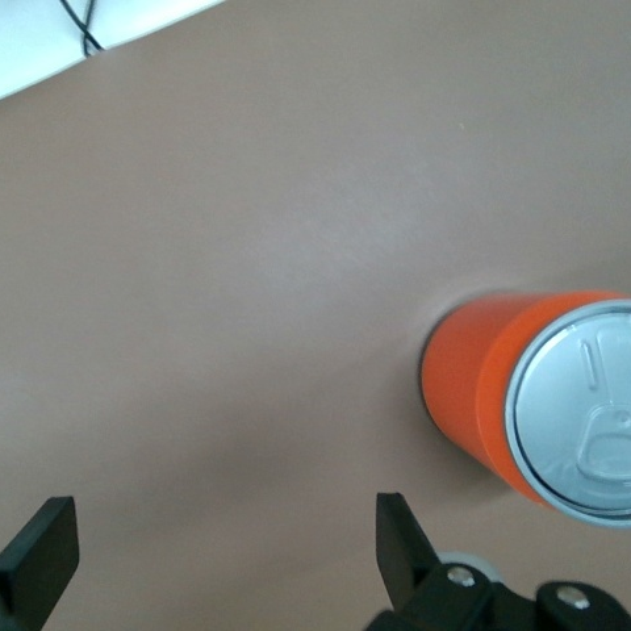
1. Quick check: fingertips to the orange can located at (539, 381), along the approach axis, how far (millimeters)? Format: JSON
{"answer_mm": 206}
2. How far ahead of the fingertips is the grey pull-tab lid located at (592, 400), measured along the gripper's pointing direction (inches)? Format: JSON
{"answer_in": 7.9}
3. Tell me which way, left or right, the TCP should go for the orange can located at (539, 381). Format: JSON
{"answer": "right"}
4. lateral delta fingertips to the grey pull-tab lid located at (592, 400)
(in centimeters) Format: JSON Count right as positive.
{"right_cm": 25.4}
